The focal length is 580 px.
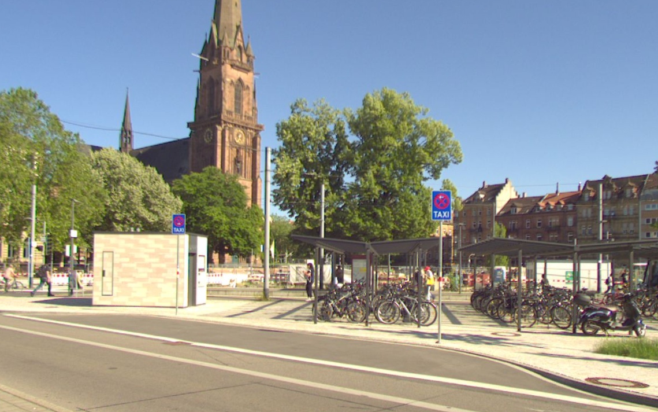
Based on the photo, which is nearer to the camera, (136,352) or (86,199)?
(136,352)

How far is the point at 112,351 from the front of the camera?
10551 mm

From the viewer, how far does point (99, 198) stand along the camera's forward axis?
67.3m

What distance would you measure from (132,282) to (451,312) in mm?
12463

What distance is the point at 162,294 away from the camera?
2191cm

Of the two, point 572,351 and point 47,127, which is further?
point 47,127

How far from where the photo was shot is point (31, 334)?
13.5 meters

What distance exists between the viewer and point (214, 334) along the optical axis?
13.5 meters

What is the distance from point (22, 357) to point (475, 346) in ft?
28.0

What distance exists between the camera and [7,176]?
5977 centimetres

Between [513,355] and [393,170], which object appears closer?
[513,355]

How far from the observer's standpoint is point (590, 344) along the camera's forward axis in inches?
541

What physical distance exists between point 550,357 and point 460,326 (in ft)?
21.9

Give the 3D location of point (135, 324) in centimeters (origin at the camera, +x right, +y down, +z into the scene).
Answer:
(-554, 328, 1628)

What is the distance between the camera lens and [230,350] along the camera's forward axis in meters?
11.1

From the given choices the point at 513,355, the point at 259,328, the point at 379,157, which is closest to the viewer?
the point at 513,355

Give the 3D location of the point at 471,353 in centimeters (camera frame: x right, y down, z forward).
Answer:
(269, 270, 1067)

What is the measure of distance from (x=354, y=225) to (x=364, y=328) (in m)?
42.4

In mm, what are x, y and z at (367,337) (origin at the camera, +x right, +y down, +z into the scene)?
(883, 2958, 13184)

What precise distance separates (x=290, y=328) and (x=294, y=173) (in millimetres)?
45371

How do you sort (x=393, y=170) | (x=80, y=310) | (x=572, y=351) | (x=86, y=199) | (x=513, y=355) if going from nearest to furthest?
(x=513, y=355) < (x=572, y=351) < (x=80, y=310) < (x=393, y=170) < (x=86, y=199)

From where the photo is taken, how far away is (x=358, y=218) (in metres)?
59.6

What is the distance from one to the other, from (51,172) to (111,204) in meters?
9.37
